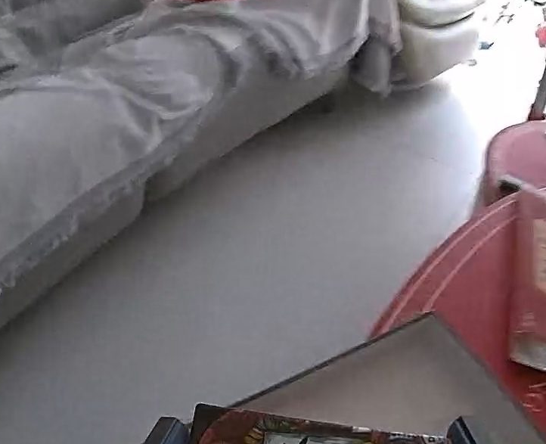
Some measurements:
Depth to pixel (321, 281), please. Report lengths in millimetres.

I'd say 1067 mm.

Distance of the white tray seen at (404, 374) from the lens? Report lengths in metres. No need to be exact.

Roughly 0.37 m from the viewpoint.

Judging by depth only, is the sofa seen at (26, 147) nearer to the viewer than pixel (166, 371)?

yes

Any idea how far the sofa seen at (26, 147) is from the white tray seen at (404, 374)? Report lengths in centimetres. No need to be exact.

Close to 67 cm.

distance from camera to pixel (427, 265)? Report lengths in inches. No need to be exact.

19 in or so.

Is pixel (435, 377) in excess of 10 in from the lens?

yes

